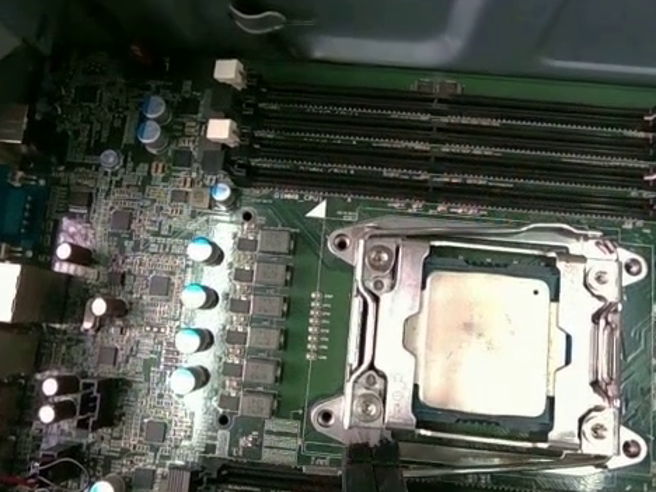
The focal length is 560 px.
pixel 621,171 distance from lens (inches): 7
camera range to pixel 187,56 (inches): 8
range pixel 337,21 to pixel 648,466 (inches): 7
depth at pixel 175,261 (inches): 7
depth at pixel 648,466 (inches): 7
pixel 337,21 z-depth (inches): 7
pixel 527,147 depth (inches): 7
